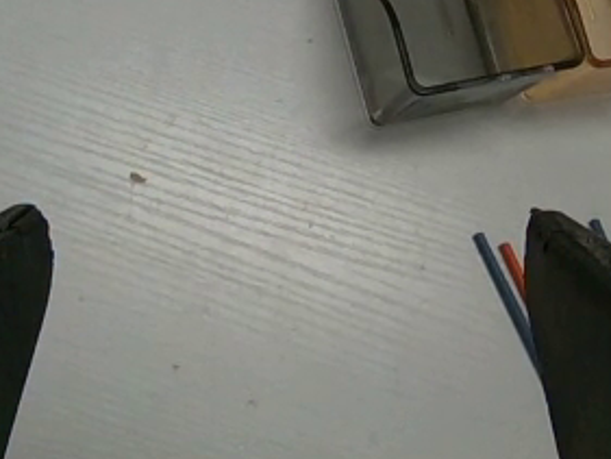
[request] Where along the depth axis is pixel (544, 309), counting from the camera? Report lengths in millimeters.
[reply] 139 millimeters.
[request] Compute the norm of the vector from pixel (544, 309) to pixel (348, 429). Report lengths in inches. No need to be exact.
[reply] 9 inches.
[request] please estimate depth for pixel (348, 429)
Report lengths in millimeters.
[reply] 368 millimeters.
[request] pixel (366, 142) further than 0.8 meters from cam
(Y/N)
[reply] N.
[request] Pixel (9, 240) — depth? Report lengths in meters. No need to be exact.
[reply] 0.13 meters.
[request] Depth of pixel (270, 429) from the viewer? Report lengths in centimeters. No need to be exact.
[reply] 36 centimeters.
